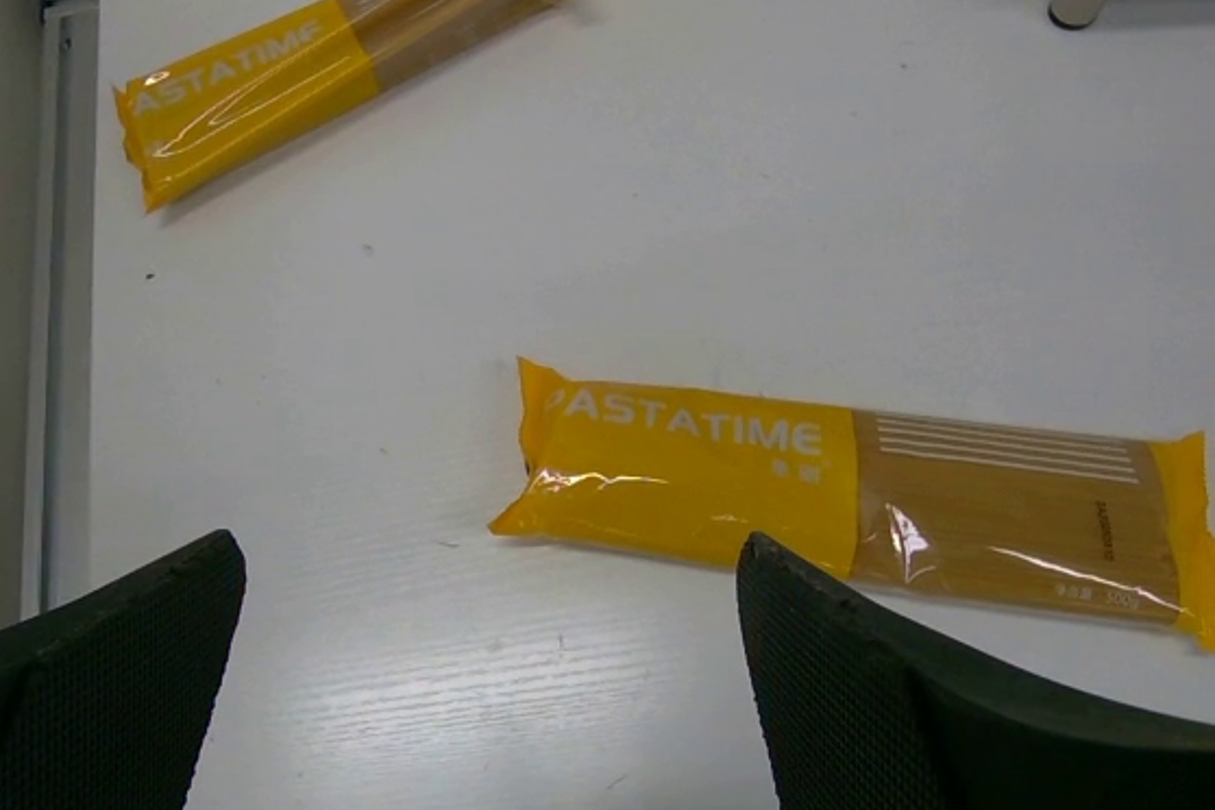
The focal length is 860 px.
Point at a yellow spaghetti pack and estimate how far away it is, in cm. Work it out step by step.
Pixel: (205, 114)
Edge pixels: (322, 3), (369, 96)
Apparent size = √((369 − 322)² + (96 − 3)²) = 104 px
Real size ≈ 5.8 cm
Depth = focal length × real size ÷ apparent size = 860 × 5.8 ÷ 104 = 48.0 cm
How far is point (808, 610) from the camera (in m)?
0.11
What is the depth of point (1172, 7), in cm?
46.7
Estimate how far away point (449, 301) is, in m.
0.44
